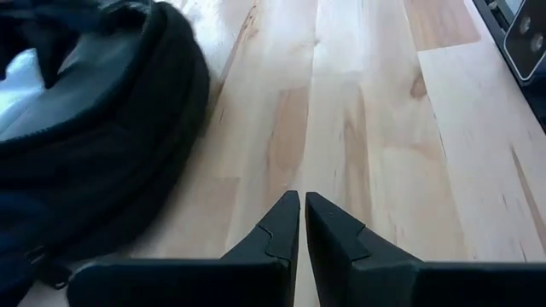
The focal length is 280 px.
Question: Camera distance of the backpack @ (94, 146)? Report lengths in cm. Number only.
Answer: 16.5

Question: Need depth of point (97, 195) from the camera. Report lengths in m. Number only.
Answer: 0.171

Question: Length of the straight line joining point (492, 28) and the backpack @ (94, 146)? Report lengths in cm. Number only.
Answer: 30.2

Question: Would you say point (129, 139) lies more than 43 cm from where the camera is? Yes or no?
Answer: No

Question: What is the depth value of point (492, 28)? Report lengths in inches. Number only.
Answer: 8.5

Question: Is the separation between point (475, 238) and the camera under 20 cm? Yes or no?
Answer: Yes

